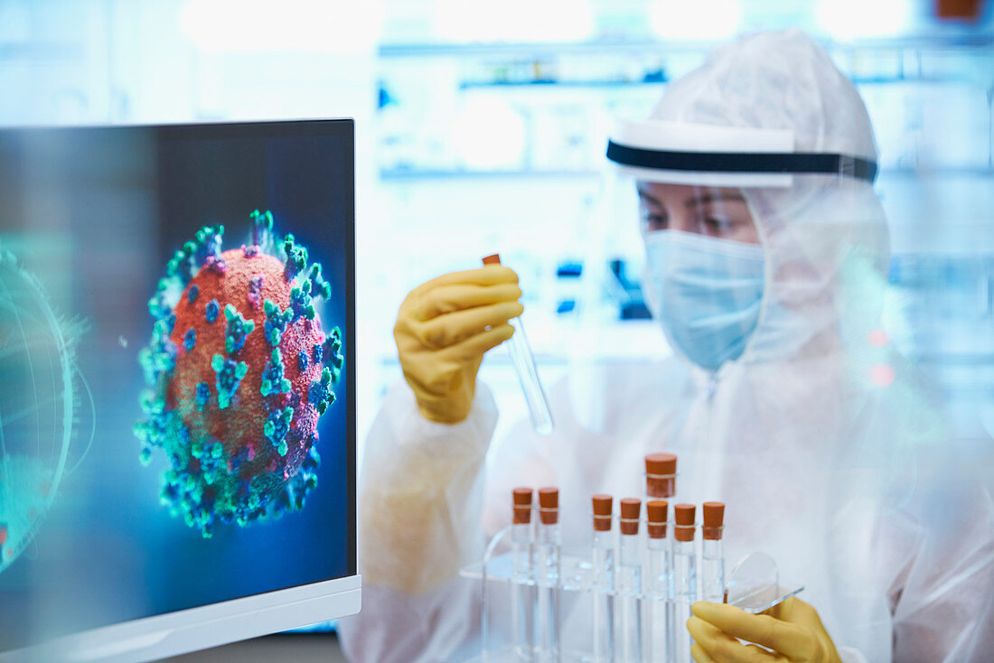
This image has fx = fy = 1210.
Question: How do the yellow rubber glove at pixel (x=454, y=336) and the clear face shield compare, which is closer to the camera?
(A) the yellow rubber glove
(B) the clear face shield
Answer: A

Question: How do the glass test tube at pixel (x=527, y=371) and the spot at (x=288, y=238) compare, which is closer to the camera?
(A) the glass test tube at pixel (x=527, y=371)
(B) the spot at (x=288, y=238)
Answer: B

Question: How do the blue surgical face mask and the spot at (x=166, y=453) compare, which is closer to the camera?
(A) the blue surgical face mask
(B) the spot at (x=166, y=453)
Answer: B

